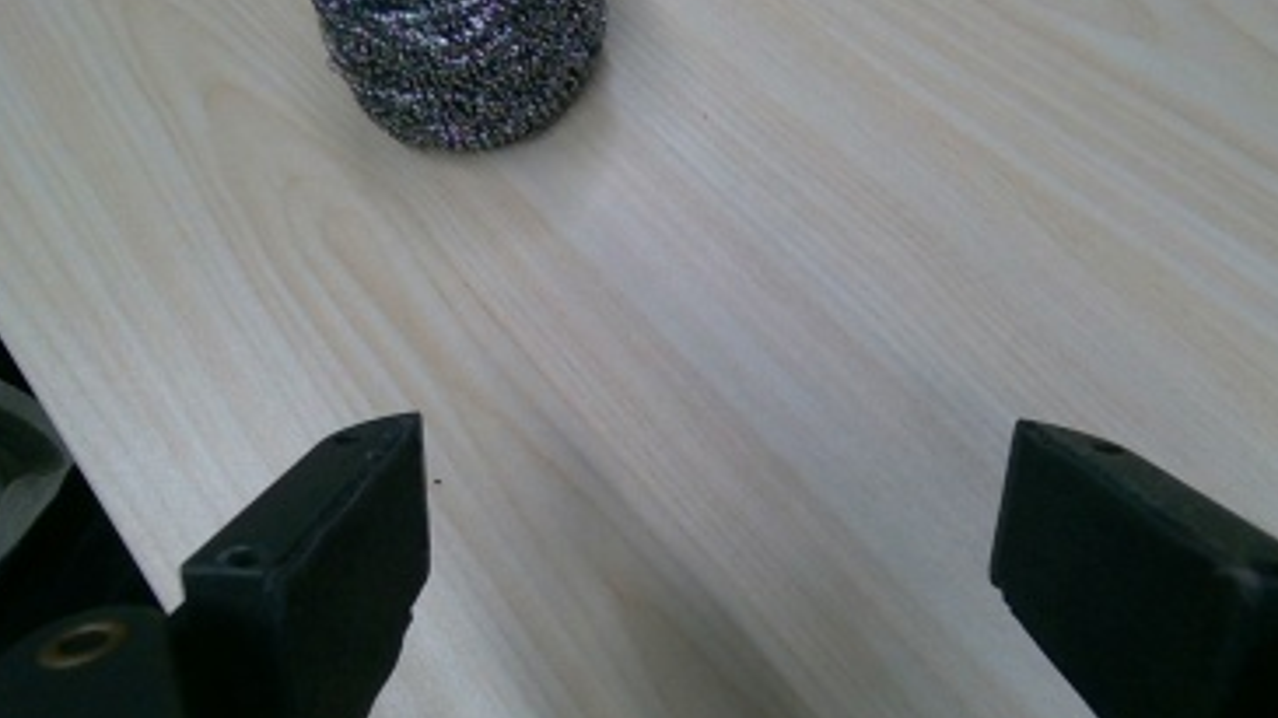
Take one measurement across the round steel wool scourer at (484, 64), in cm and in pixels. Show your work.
Physical size ≈ 5.4 cm
Edges: (334, 64), (593, 64)
Size in the image = 593 − 334 = 259 px
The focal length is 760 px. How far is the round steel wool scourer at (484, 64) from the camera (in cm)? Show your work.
Depth = focal length × physical size ÷ size in the image = 760 × 5.4 ÷ 259 = 15.8 cm
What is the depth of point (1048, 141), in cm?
16.2
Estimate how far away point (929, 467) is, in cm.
14.3
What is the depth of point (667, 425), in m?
0.149
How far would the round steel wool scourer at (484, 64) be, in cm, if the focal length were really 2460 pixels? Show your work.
Depth = focal length × physical size ÷ size in the image = 2460 × 5.4 ÷ 259 = 51.3 cm
